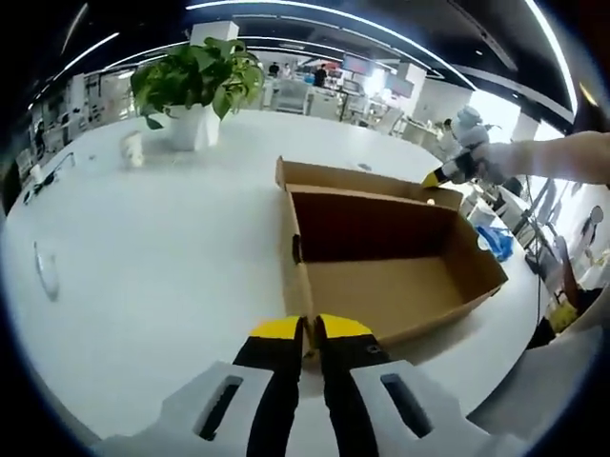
the point at (x=270, y=109) depth (from camera)	272.8cm
3D dist the point at (x=312, y=106) to the point at (x=270, y=109)	66.7cm
camera-nearest of the point at (x=432, y=117) and the point at (x=312, y=106)	The point at (x=312, y=106)
the point at (x=182, y=175) range from camera	34.3cm
the point at (x=232, y=298) distance from lens	19.6cm
the point at (x=238, y=122) camera depth	66.8cm
the point at (x=439, y=354) depth value	17.8cm
d(the point at (x=182, y=175), the point at (x=439, y=354))	53.3cm
